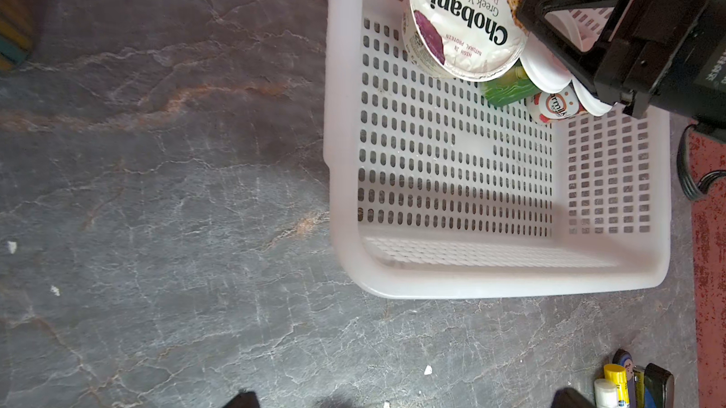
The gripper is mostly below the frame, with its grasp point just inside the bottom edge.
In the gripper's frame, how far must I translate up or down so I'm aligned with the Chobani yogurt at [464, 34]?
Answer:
It's 110 millimetres up in the gripper's frame.
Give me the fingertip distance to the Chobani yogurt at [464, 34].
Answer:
The gap is 246 millimetres.
